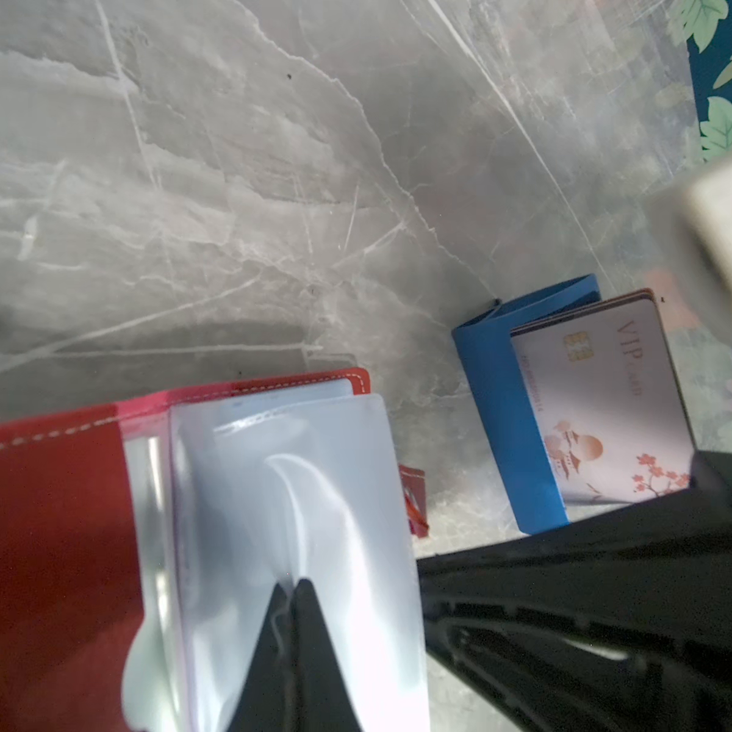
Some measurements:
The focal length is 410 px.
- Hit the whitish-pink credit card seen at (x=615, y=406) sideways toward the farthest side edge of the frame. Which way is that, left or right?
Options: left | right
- left
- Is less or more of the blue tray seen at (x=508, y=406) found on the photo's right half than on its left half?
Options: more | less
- more
